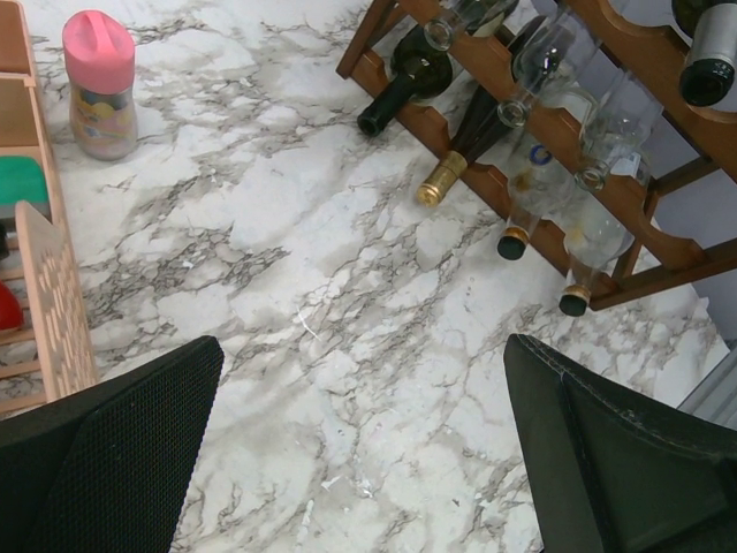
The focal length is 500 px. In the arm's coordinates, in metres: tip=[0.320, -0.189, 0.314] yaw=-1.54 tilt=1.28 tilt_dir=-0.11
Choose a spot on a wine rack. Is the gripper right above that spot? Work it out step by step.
Wine rack: at (724, 135)
Going straight down, the gripper lands at: (213, 428)
Error right in the picture ≈ 0.338 m
Error up in the picture ≈ 0.222 m
Picture right, in the arm's axes = (cos(yaw), sin(yaw)) = (cos(-1.54), sin(-1.54)) = (0.031, -1.000)
Picture up, in the arm's axes = (-sin(yaw), cos(yaw)) = (1.000, 0.031)
Move = error right × picture right + error up × picture up = 0.338 × (0.031, -1.000) + 0.222 × (1.000, 0.031) = (0.232, -0.331) m
Goal = tip + move = (0.320, -0.189) + (0.232, -0.331) = (0.552, -0.520) m
Distance to move = √(0.232² + (-0.331)²) = 0.404 m
Lined up (within 0.02 m)? 0.404 ≥ 0.02, so no
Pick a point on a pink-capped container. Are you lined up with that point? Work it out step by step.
Pink-capped container: at (98, 43)
Going straight down, the gripper lands at: (213, 428)
Error right in the picture ≈ -0.117 m
Error up in the picture ≈ 0.223 m
Picture right, in the arm's axes = (cos(yaw), sin(yaw)) = (cos(-1.54), sin(-1.54)) = (0.031, -1.000)
Picture up, in the arm's axes = (-sin(yaw), cos(yaw)) = (1.000, 0.031)
Move = error right × picture right + error up × picture up = -0.117 × (0.031, -1.000) + 0.223 × (1.000, 0.031) = (0.219, 0.124) m
Goal = tip + move = (0.320, -0.189) + (0.219, 0.124) = (0.539, -0.065) m
Distance to move = √(0.219² + 0.124²) = 0.252 m
Lined up (within 0.02 m)? 0.252 ≥ 0.02, so no
